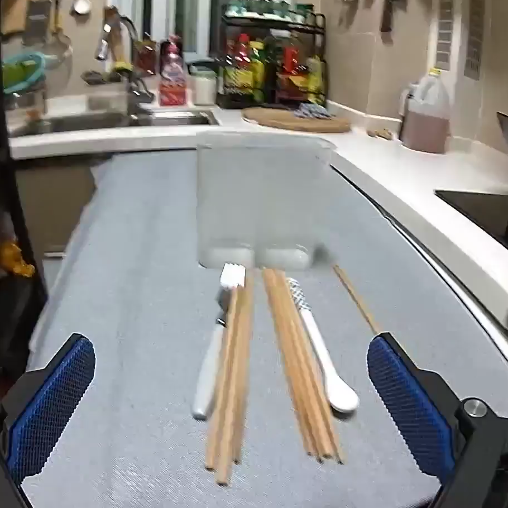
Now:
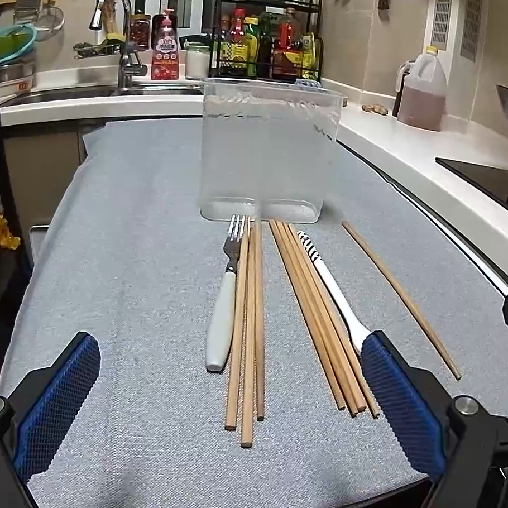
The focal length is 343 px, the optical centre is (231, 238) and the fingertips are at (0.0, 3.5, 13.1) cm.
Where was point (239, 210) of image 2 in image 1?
[233, 257]
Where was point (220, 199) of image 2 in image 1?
[216, 245]
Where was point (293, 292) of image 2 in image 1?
[277, 342]
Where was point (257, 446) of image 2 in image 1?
[231, 485]
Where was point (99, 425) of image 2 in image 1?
[101, 460]
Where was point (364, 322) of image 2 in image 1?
[342, 375]
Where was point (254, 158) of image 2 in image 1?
[247, 208]
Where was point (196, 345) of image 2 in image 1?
[185, 393]
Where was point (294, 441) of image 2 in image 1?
[264, 483]
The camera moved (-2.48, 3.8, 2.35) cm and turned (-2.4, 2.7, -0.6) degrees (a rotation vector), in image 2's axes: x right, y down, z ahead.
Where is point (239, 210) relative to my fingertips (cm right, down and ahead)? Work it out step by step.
Match in image 1: (233, 257)
Lens distortion: small
With the camera's turn undone = (233, 257) rotated by (2.4, -2.7, 0.6) degrees = (217, 243)
Shift in y = 243 - 210 = 33 px
Pixels from centre = 243 - 238 = 5 px
Depth = (focal length * move down - pixels from centre * move ahead) / shift = (343 * 3.8 - 5 * 2.35) / 33 = (1303.4 - 11.75) / 33 = 1291.65 / 33 = 39.1 cm
Right of the camera = (x - centre x) * depth / focal length = (239 - 231) * 39.1 / 343 = 0.9 cm
Down from the camera = (y - centre y) * depth / focal length = (210 - 238) * 39.1 / 343 = -3.2 cm
From the fingertips = (right, down, depth) - fingertips = (0.9, -3.2, 39.1) - (0.0, 3.5, 13.1) = (0.9, -6.7, 26.0) cm
Between the fingers? no
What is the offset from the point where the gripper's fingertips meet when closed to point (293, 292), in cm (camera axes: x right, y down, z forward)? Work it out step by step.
Match in image 1: (277, 342)
Lens distortion: too large to triangulate
Estimated depth ~ 28.8 cm
Right of the camera ~ 5.3 cm
Down from the camera ~ 4.7 cm
From the fingertips = (right, down, depth) - fingertips = (5.3, 4.7, 28.8) - (0.0, 3.5, 13.1) = (5.3, 1.2, 15.7) cm
Between the fingers? no
